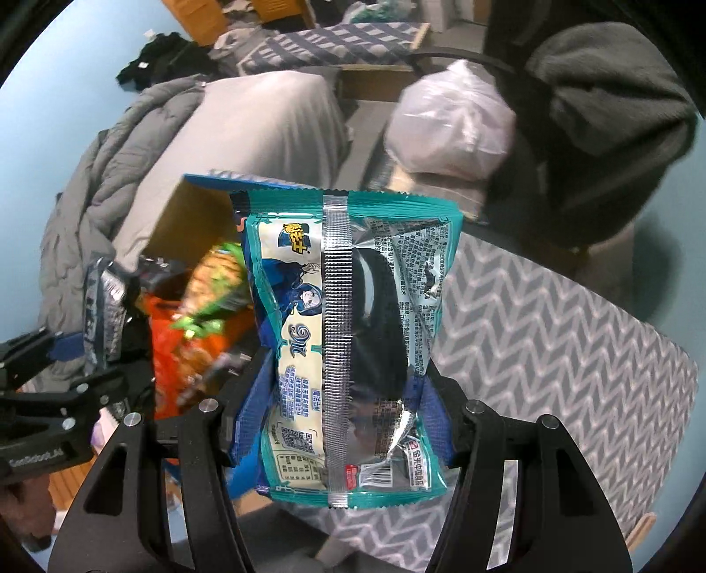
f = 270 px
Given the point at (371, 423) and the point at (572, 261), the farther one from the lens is the point at (572, 261).
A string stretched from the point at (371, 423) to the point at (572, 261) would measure 919 millimeters.
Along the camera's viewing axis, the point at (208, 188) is 289 millimeters out.
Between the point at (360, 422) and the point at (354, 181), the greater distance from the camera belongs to the point at (354, 181).
